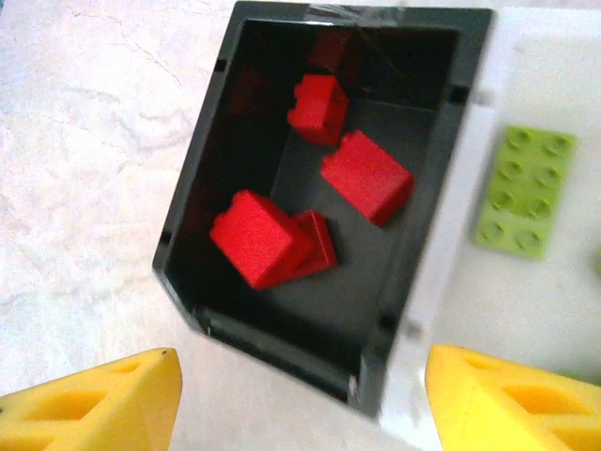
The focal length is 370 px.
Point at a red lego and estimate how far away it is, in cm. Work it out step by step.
Location: (368, 178)
Opposite edges: (338, 151), (401, 206)
Apparent span = √((401 − 338)² + (206 − 151)²) = 84 px
True span ≈ 4.7 cm
Depth = focal length × true span ÷ apparent span = 370 × 4.7 ÷ 84 = 20.7 cm
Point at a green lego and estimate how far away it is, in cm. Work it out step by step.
Location: (532, 160)
Opposite edges: (507, 251), (541, 130)
Apparent span = √((541 − 507)² + (251 − 130)²) = 126 px
True span ≈ 6.2 cm
Depth = focal length × true span ÷ apparent span = 370 × 6.2 ÷ 126 = 18.2 cm
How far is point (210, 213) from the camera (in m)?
0.198
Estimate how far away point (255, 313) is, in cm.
23.4
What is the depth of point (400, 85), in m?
0.198
